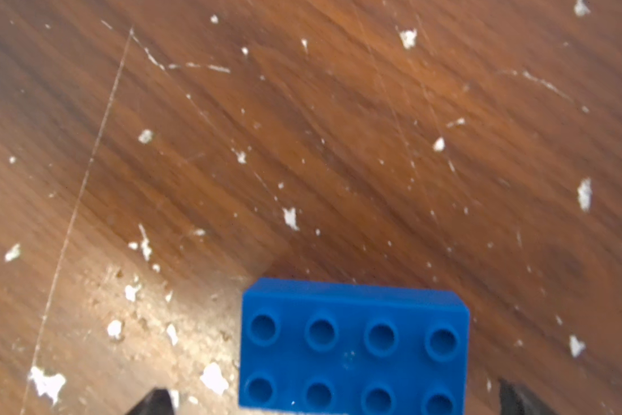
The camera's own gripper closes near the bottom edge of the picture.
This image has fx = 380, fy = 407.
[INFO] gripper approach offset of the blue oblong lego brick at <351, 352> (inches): 0.5
